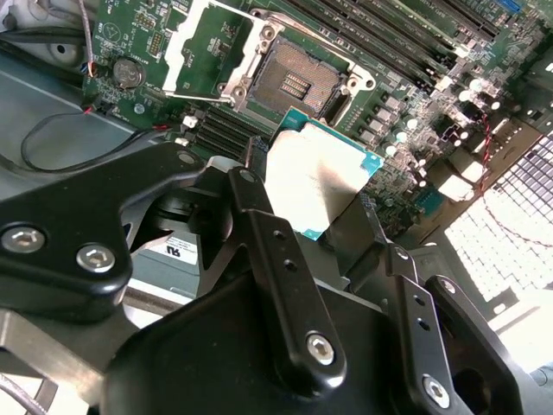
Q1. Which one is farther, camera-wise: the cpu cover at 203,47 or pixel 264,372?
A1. The cpu cover at 203,47.

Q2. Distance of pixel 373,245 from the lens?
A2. 13.1 cm.

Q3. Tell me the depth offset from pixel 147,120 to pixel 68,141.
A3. -4.4 cm.

